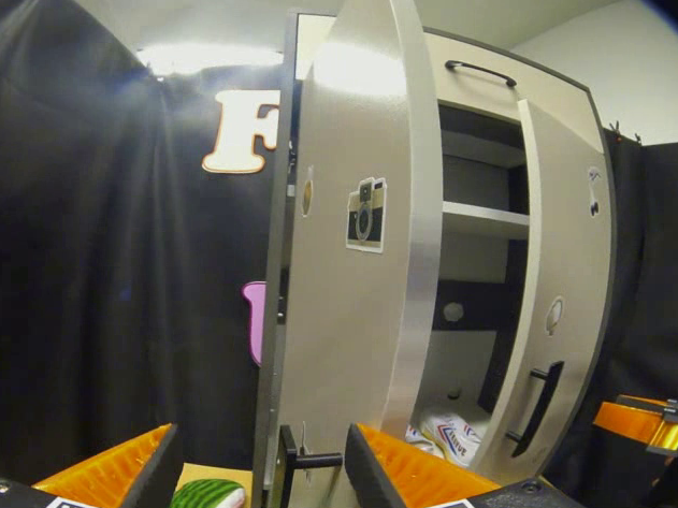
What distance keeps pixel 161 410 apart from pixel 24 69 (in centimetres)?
110.8

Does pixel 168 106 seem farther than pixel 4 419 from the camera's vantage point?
Yes

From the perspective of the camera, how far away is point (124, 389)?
28.48 inches

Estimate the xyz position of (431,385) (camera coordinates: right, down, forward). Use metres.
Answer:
(0.219, 0.323, 0.703)

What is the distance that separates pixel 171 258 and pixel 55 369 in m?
0.504

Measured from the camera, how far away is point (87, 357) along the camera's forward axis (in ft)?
2.028

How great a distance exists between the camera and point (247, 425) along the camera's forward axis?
0.915 metres

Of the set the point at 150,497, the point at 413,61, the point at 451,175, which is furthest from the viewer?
the point at 451,175

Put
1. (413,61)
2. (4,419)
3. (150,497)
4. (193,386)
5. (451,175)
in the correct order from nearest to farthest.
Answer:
(150,497) → (413,61) → (4,419) → (451,175) → (193,386)

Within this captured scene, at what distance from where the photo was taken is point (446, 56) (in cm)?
41.6

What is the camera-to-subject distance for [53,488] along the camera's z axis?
52 mm

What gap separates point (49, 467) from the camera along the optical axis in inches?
15.09

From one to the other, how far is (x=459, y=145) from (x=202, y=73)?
902 millimetres

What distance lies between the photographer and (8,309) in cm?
37.1

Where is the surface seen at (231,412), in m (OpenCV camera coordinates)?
(-0.313, 0.556, 0.912)

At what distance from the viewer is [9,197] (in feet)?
1.218

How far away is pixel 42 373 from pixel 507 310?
3.248 feet

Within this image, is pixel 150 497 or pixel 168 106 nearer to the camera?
pixel 150 497

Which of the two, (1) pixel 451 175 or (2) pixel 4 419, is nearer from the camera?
(2) pixel 4 419

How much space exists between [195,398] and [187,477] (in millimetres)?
293

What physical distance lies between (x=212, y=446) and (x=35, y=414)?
638mm

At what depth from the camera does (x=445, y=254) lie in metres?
0.687

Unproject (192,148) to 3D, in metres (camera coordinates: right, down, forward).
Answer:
(-0.431, -0.378, 0.942)
